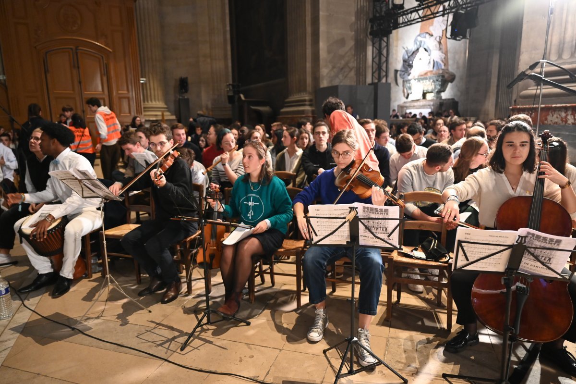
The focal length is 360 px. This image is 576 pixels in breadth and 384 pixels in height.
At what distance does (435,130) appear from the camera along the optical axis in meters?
7.20

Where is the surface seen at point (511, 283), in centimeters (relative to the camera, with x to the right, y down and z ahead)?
(119, 49, 193)

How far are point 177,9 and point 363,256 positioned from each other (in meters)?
12.6

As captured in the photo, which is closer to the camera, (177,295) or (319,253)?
(319,253)

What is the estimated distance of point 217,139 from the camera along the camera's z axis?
17.5 ft

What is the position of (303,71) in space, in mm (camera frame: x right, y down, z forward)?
(452, -3492, 10547)

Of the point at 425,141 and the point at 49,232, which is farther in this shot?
the point at 425,141

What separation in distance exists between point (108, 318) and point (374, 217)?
2.53 m

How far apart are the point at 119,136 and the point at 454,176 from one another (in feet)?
20.2

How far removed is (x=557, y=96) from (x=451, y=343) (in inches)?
186

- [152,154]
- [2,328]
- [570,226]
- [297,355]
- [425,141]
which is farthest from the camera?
[425,141]

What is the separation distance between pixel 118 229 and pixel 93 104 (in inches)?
152

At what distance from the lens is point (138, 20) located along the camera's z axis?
1169 centimetres

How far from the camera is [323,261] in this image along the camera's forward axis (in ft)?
9.18

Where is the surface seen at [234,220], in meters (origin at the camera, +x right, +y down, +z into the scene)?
(-0.54, 0.29, 3.69)

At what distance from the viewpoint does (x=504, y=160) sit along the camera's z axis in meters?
2.58

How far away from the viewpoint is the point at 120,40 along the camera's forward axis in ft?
36.3

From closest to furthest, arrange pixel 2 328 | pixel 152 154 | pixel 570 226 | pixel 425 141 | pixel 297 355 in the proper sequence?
pixel 570 226
pixel 297 355
pixel 2 328
pixel 152 154
pixel 425 141

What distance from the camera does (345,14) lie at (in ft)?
33.8

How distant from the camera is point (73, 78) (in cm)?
1063

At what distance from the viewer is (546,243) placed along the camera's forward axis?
1.83 meters

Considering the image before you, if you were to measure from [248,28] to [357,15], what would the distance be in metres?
5.32

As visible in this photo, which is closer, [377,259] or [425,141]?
[377,259]
